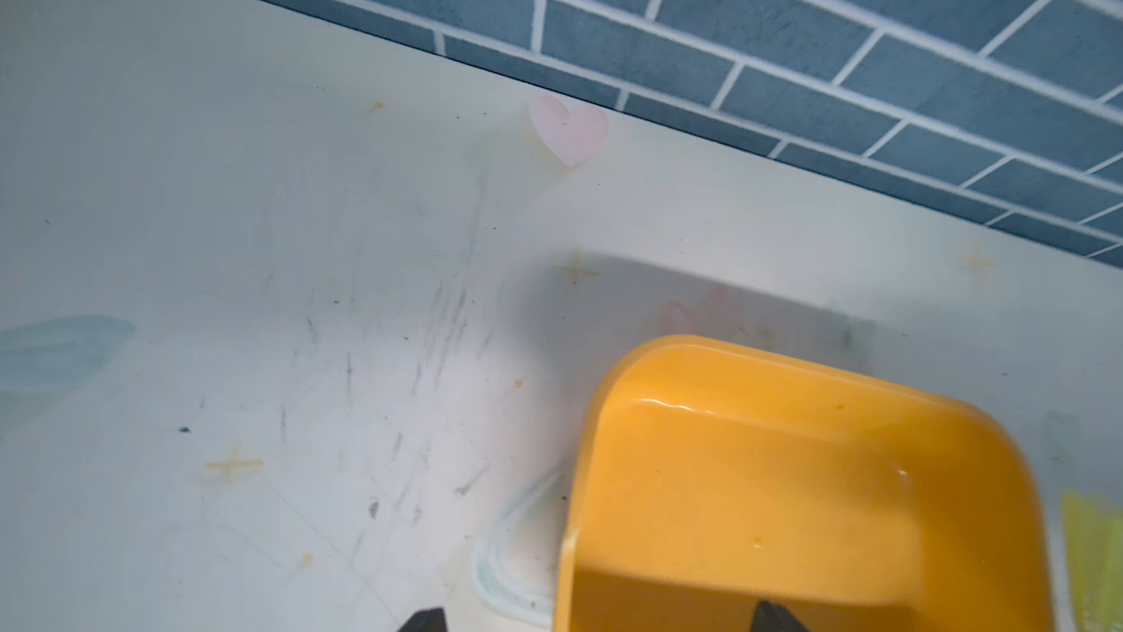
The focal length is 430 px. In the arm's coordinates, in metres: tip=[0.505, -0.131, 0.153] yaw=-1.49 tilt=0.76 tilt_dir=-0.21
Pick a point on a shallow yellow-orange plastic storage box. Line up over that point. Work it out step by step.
Shallow yellow-orange plastic storage box: at (835, 493)
Spot straight below the gripper: (528, 541)
Gap right in the image ≈ 0.193 m
Gap up in the image ≈ 0.021 m
Image right, in the arm's axes = (cos(yaw), sin(yaw)) = (cos(-1.49), sin(-1.49)) = (0.081, -0.997)
Image up, in the arm's axes = (-sin(yaw), cos(yaw)) = (0.997, 0.081)
Move = gap right × image right + gap up × image up = 0.193 × (0.081, -0.997) + 0.021 × (0.997, 0.081) = (0.037, -0.191) m
Target = tip + move = (0.505, -0.131) + (0.037, -0.191) = (0.542, -0.322) m
Length of the move = √(0.037² + (-0.191)²) = 0.195 m
Lined up before the move (within 0.02 m)? 0.195 ≥ 0.02, so no
